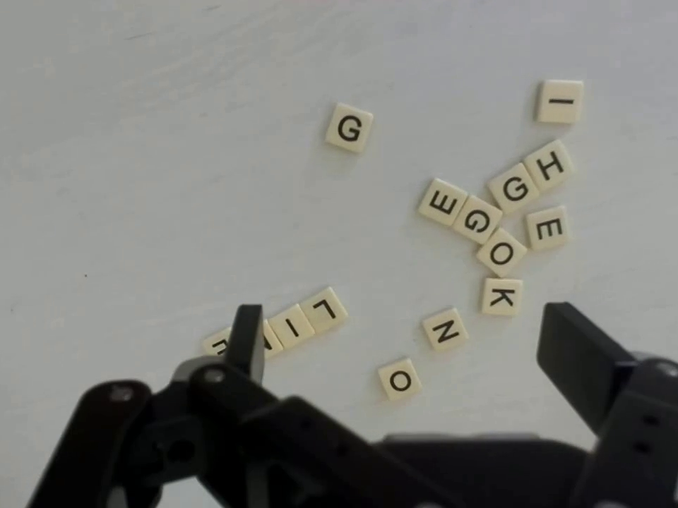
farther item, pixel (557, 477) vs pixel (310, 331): pixel (310, 331)
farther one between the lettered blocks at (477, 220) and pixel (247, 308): lettered blocks at (477, 220)
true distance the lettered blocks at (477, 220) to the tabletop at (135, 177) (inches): 7
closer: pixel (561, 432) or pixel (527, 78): pixel (527, 78)
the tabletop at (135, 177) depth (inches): 10
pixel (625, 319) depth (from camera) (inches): 11
